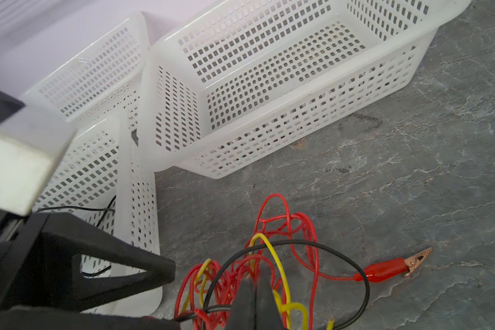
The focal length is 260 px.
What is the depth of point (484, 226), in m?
0.21
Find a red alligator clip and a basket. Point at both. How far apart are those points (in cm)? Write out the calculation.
Red alligator clip: pixel (387, 269), depth ≈ 21.7 cm
Basket: pixel (316, 39), depth ≈ 41.7 cm
Offset across the image ≈ 25.9 cm
Depth offset = 41.7 − 21.7 = 20.0 cm
Distance = √(offset across the image² + depth offset²) = √(25.9² + 20.0²) = 32.7 cm
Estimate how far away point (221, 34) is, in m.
0.42
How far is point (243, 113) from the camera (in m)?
0.39
